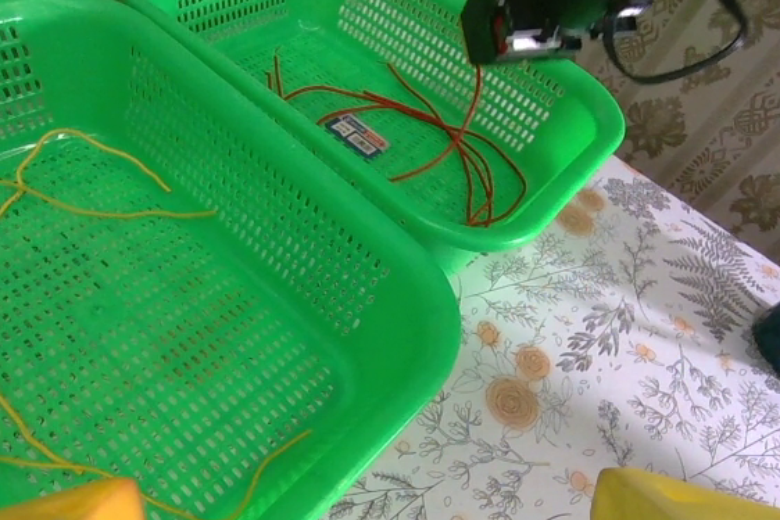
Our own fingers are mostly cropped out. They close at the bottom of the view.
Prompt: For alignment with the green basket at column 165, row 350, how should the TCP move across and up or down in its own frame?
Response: left: 0.122 meters, down: 0.102 meters

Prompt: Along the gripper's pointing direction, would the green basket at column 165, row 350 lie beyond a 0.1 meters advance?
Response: yes

